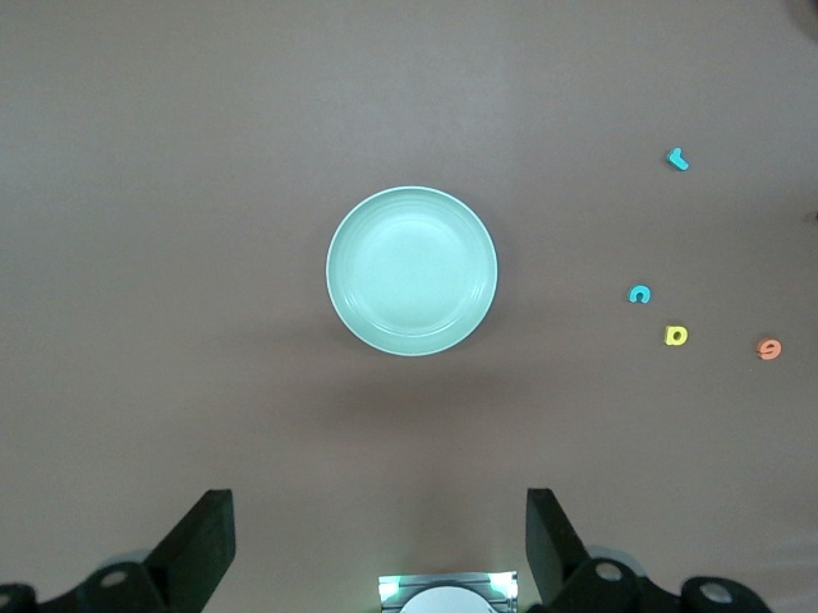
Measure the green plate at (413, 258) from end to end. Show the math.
True size ≈ 19.5 cm
Opposite edges: (326, 271), (496, 271)
Size in pixels = 496 - 326 = 170 px
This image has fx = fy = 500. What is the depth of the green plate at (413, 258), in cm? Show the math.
Distance from the camera = focal length * true size / size in pixels = 500 * 19.5 / 170 = 57.4 cm
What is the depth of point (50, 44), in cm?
53.6
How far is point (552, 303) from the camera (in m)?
0.60
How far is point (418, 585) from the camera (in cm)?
68.9
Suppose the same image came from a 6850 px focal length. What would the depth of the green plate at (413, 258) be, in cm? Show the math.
Distance from the camera = focal length * true size / size in pixels = 6850 * 19.5 / 170 = 785.7 cm
